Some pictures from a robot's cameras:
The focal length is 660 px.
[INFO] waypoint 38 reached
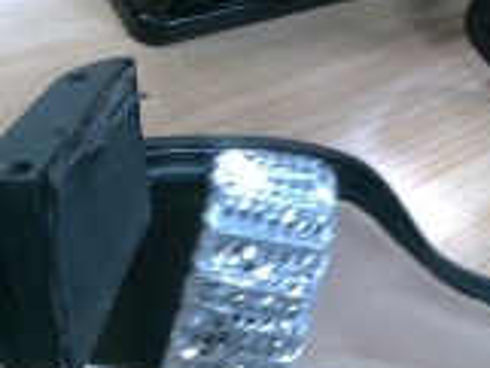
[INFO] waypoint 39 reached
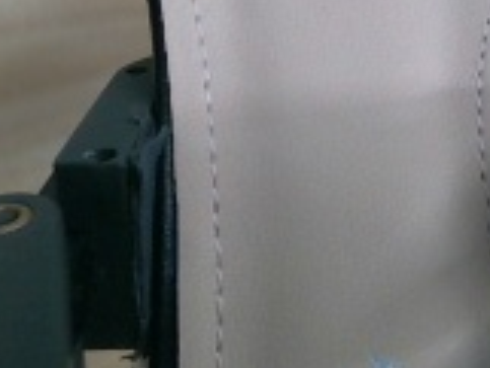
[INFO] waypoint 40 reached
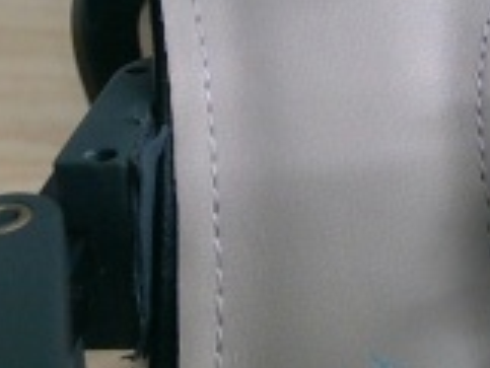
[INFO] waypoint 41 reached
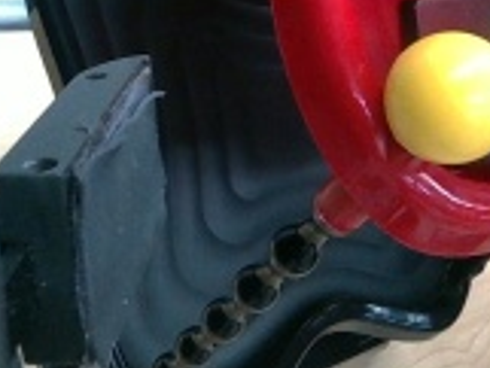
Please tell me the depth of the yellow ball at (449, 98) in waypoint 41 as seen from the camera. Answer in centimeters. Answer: 14.3 cm
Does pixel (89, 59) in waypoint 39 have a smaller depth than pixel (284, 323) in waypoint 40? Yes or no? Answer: no
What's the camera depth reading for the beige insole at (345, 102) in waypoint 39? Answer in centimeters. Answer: 8.7 cm
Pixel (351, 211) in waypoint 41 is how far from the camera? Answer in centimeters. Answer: 18.0 cm
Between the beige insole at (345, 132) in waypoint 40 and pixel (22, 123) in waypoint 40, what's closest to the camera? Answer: the beige insole at (345, 132) in waypoint 40
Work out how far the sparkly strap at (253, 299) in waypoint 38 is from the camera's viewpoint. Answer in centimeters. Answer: 15.6 cm
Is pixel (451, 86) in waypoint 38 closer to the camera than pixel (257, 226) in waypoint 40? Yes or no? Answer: no
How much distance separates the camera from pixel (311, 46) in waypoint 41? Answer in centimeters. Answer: 16.3 cm
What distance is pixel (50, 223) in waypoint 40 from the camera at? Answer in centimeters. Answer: 7.5 cm
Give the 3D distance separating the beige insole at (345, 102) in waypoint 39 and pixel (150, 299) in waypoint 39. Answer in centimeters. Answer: 3.6 cm
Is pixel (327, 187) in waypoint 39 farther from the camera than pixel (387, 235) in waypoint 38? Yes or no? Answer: no
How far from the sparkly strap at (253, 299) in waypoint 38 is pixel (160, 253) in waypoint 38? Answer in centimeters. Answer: 2.7 cm
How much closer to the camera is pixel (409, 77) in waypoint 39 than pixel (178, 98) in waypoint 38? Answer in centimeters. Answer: 19.6 cm
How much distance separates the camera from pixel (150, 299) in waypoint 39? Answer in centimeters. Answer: 8.6 cm
